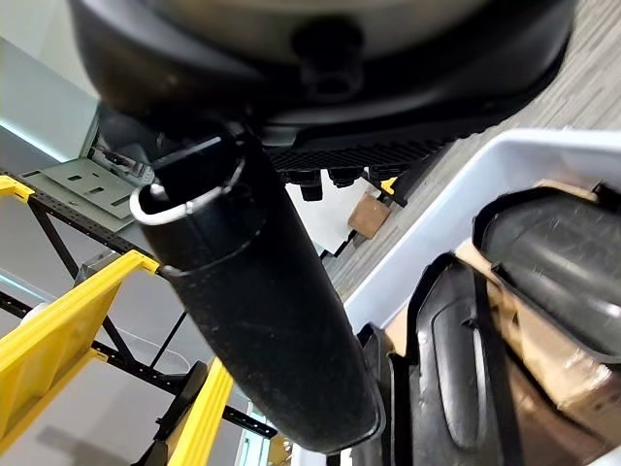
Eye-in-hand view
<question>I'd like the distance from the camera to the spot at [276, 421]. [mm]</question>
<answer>78 millimetres</answer>
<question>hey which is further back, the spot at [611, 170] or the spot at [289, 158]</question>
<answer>the spot at [611, 170]</answer>
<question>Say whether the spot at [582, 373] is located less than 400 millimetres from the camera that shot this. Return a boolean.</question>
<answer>true</answer>
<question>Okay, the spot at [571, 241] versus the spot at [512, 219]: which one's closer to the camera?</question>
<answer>the spot at [571, 241]</answer>
